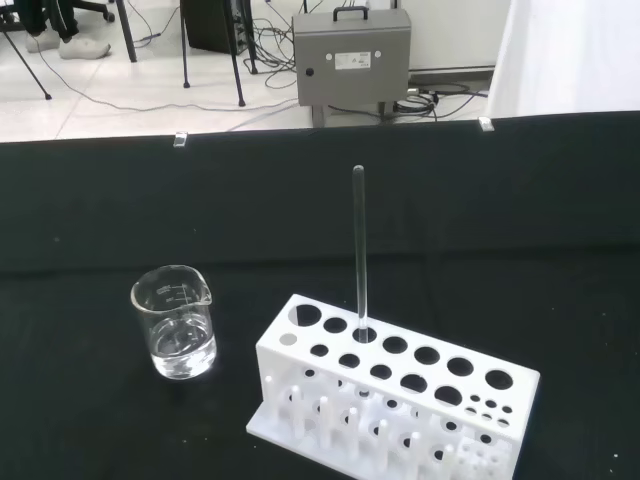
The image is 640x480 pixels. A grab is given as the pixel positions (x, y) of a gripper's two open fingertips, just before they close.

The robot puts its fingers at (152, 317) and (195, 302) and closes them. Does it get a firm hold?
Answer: No

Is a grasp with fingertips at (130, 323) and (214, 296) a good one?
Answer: Yes

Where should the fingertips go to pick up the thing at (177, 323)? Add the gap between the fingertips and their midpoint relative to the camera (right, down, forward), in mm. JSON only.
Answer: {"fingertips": [[126, 322], [219, 297]], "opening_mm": 90, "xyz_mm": [-145, 67, 595]}

